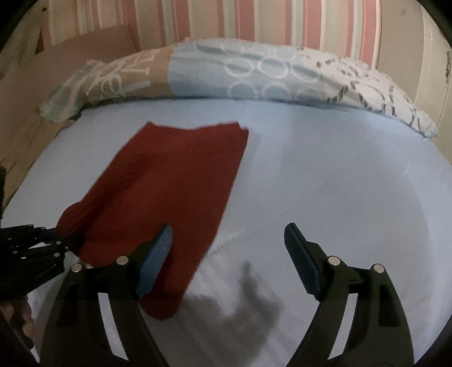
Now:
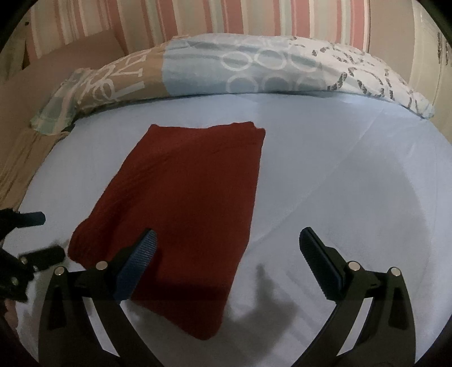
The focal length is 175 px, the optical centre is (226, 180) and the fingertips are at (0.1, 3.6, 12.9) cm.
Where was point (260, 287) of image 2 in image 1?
[245, 283]
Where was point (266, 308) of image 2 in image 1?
[251, 305]
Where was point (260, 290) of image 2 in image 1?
[245, 287]
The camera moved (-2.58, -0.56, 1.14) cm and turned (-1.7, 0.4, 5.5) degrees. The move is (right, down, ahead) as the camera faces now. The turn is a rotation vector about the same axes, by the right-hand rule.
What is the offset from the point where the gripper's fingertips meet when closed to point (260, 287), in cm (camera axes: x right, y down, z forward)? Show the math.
In image 1: (245, 283)
Lens distortion: too large to triangulate
Depth by eye ≈ 15.5 cm
Right of the camera ≈ 3.6 cm
Down from the camera ≈ 11.2 cm
Offset = (right, down, depth) − fingertips = (3.6, 11.2, 15.5) − (0.1, 3.6, 12.9) = (3.5, 7.6, 2.6) cm
Between the fingers? no
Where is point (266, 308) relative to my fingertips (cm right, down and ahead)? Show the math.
In image 1: (251, 305)
Lens distortion: too large to triangulate
Depth by eye ≈ 13.9 cm
Right of the camera ≈ 4.1 cm
Down from the camera ≈ 13.0 cm
Offset = (right, down, depth) − fingertips = (4.1, 13.0, 13.9) − (0.1, 3.6, 12.9) = (4.0, 9.4, 1.0) cm
Between the fingers? no
